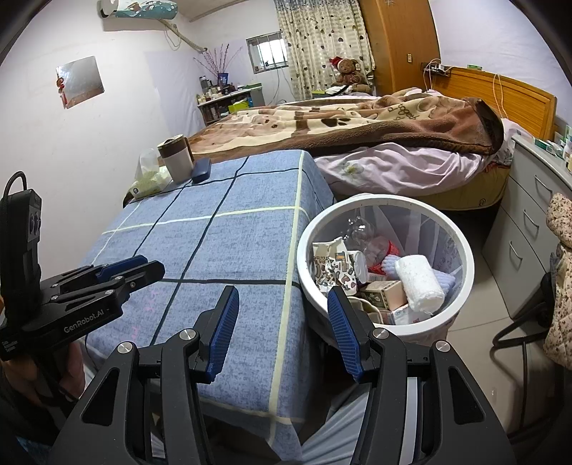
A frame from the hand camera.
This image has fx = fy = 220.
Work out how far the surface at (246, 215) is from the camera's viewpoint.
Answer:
The depth is 386 millimetres.
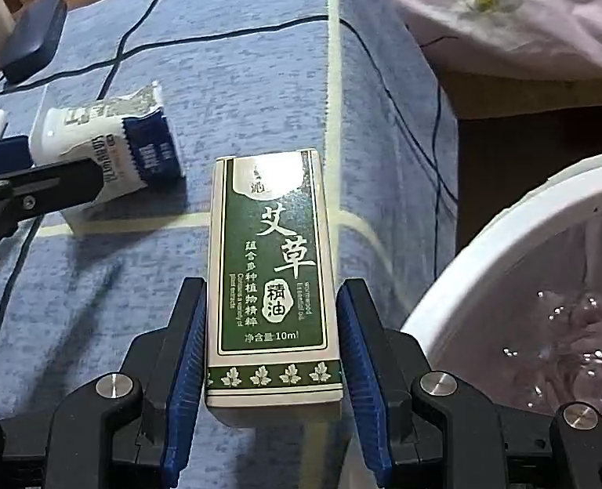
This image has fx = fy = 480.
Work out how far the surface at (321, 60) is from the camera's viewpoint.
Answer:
The depth is 255 millimetres.
